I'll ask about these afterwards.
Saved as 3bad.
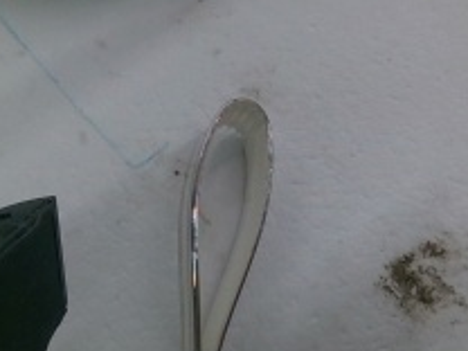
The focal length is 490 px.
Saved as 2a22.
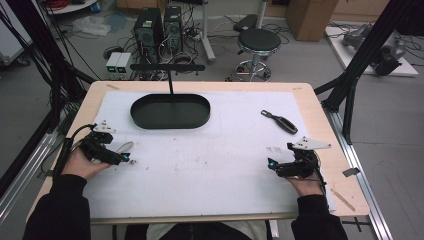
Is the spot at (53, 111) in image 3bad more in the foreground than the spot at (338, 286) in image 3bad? Nope
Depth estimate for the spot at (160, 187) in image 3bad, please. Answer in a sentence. It's about 14.8 cm away.
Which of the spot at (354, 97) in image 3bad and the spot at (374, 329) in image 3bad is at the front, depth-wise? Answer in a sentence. The spot at (374, 329) in image 3bad is closer.
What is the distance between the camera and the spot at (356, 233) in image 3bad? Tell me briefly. Approximately 14.2 cm.
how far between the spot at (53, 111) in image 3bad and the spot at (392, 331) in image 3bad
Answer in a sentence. It comes to 12.3 cm.
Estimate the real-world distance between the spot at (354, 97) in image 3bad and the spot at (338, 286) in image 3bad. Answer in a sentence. That's roughly 6.0 cm.
